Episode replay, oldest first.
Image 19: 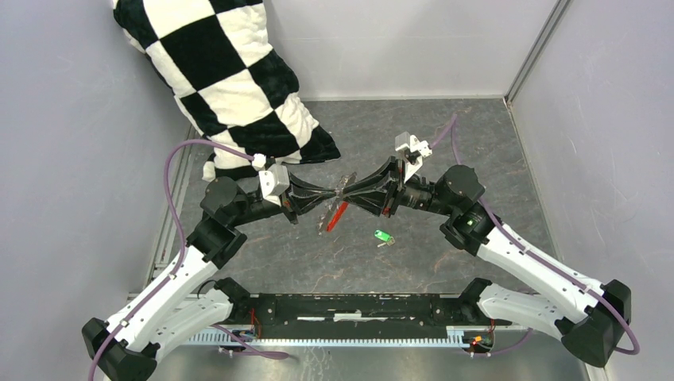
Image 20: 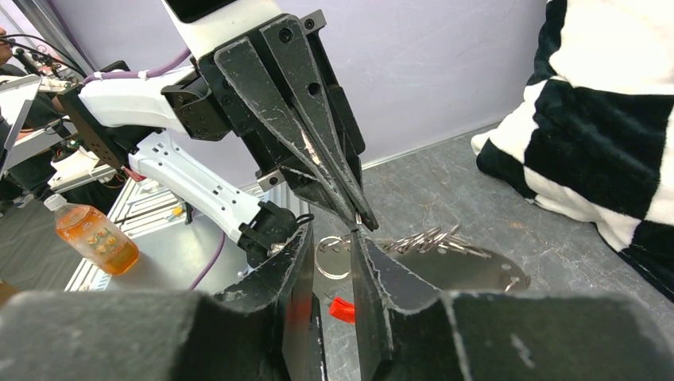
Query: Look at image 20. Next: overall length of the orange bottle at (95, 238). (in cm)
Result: That's around 18.1 centimetres.
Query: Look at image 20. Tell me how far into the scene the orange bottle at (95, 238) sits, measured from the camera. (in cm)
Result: Roughly 67.9 centimetres from the viewpoint.
